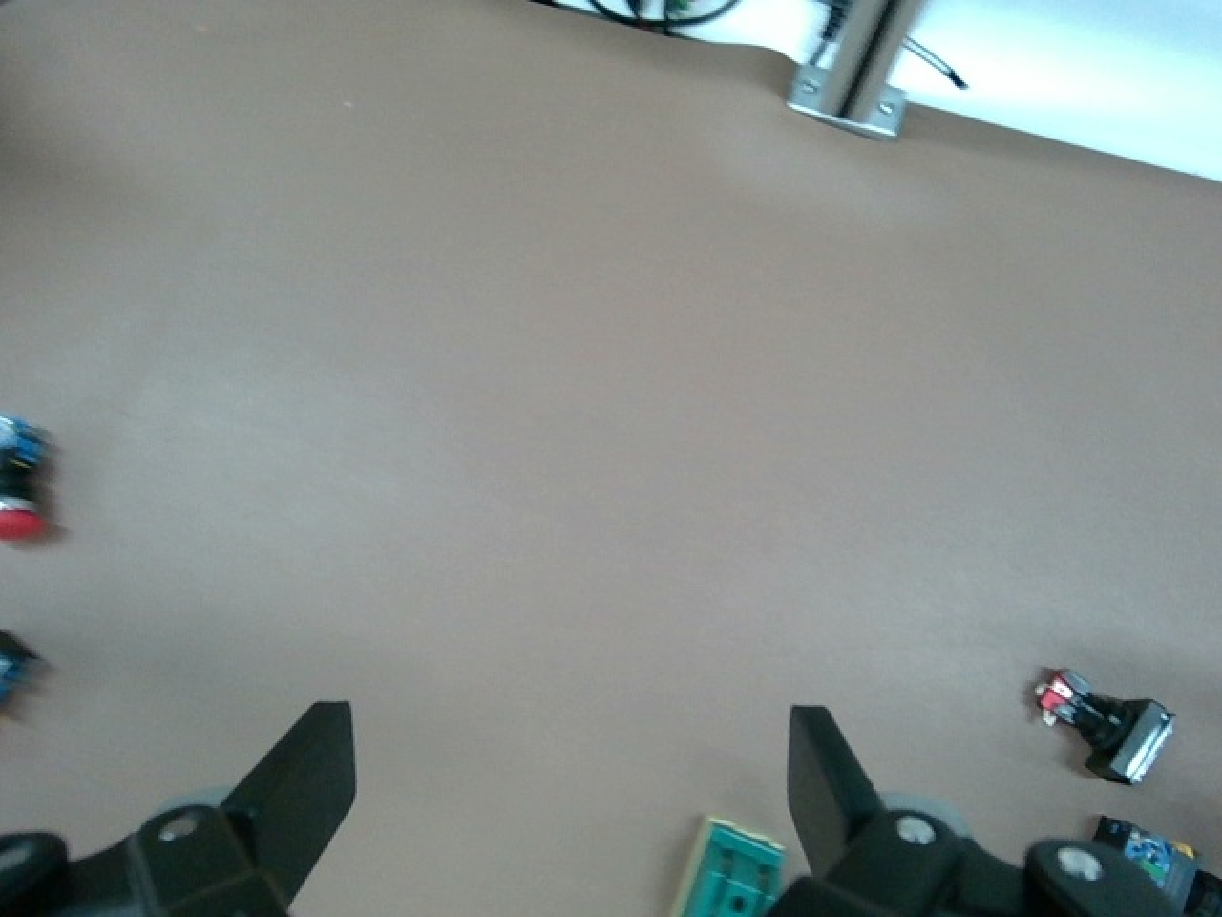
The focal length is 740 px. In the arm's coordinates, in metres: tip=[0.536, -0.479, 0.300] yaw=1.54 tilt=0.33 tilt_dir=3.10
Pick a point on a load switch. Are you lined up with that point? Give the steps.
Load switch: at (736, 879)
Spot straight below the gripper: (601, 683)
Offset right in the image ≈ 0.072 m
Offset up in the image ≈ -0.102 m
Image right, in the arm's axes = (cos(yaw), sin(yaw)) = (cos(1.54), sin(1.54)) = (0.031, 1.000)
Image up, in the arm's axes = (-sin(yaw), cos(yaw)) = (-1.000, 0.031)
Move = offset right · image right + offset up · image up = 0.072 · (0.031, 1.000) + (-0.102) · (-1.000, 0.031) = (0.104, 0.069) m
Goal = tip + move = (0.536, -0.479) + (0.104, 0.069) = (0.640, -0.410) m
Distance to move = √(0.104² + 0.069²) = 0.125 m
Lined up (within 0.02 m)? 0.125 ≥ 0.02, so no
